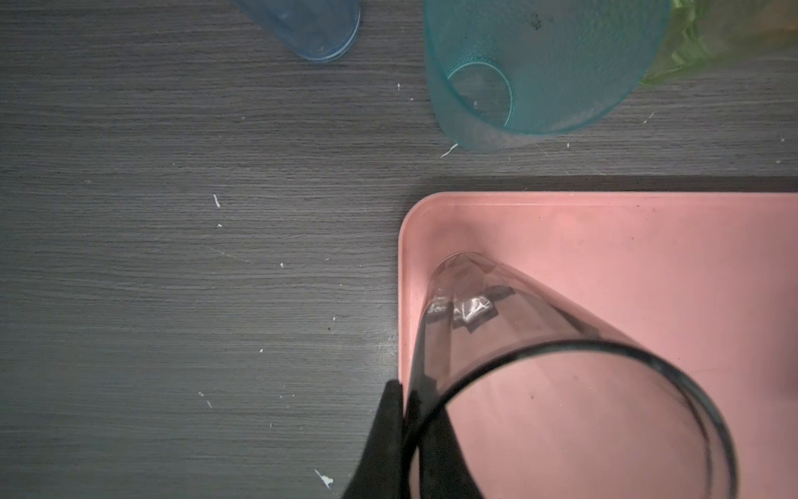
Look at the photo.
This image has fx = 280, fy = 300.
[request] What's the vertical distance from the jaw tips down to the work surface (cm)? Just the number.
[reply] 13.2
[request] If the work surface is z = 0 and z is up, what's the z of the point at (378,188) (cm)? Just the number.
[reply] 0.0
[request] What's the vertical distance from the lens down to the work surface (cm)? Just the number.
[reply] 21.6
